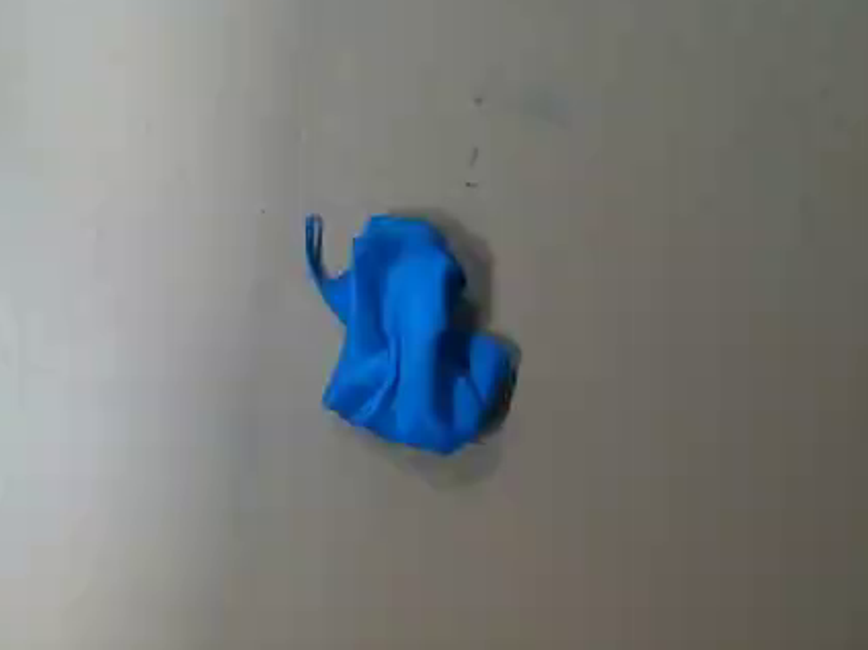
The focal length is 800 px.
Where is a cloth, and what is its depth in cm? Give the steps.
Pixel: (407, 339)
Edge pixels: (400, 215), (429, 451)
Span in pixels = sqrt((429 - 400)**2 + (451 - 215)**2) = 238 px
Real span ~ 15.7 cm
Depth = focal length * real span / span in pixels = 800 * 15.7 / 238 = 52.8 cm
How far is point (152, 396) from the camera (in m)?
0.57
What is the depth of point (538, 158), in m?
0.54
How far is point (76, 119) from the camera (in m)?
0.54
